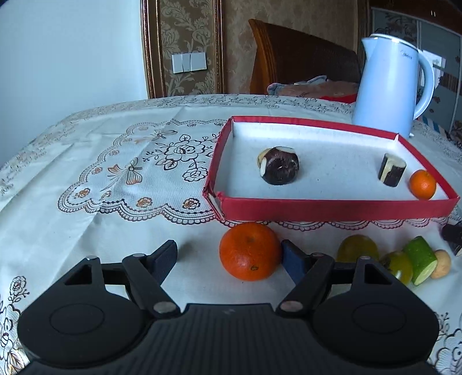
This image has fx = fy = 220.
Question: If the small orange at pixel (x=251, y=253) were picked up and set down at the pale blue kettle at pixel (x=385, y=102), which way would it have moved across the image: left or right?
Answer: right

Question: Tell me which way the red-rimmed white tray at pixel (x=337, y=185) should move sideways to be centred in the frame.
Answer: left

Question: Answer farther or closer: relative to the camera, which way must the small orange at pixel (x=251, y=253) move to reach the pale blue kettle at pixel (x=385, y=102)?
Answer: farther

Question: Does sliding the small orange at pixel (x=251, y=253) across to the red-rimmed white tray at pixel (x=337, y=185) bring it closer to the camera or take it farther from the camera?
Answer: farther

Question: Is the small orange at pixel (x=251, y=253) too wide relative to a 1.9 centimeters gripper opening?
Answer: Yes

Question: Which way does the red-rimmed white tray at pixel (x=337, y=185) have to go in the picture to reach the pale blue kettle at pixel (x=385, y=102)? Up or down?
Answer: up

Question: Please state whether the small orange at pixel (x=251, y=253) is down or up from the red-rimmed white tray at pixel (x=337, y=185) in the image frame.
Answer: down

